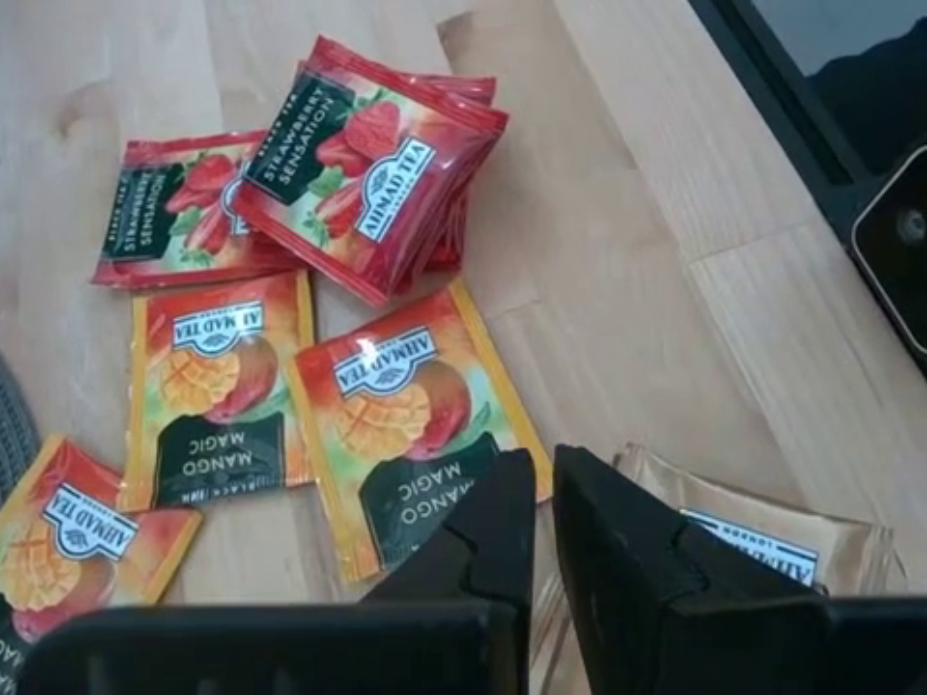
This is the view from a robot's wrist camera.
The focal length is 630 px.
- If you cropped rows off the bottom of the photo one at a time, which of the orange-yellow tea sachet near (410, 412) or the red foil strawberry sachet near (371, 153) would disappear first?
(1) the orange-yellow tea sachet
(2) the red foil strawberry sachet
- (1)
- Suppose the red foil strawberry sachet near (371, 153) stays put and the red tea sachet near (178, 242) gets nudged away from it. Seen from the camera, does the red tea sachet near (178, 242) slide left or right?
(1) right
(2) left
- (2)
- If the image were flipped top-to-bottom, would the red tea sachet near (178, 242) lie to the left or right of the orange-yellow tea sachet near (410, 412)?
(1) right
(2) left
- (2)
